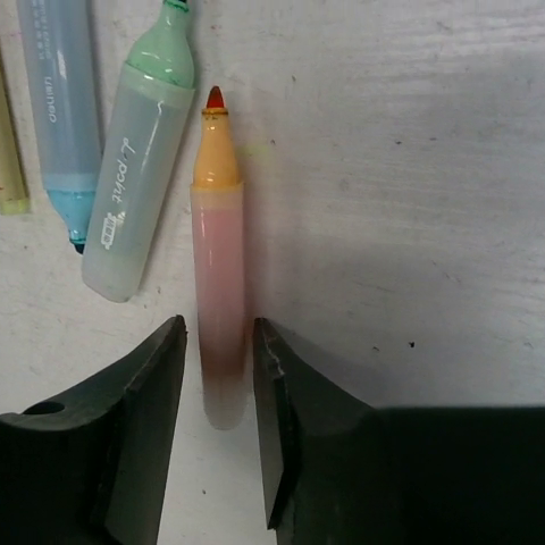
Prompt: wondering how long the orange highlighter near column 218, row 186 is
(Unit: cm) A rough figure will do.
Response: 11 centimeters.

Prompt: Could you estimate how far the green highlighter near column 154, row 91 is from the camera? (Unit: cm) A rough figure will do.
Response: 13 centimeters.

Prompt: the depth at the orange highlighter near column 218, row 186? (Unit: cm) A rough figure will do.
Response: 12 centimeters.

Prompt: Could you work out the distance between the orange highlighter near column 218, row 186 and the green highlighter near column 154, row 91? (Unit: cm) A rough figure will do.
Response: 3 centimeters.

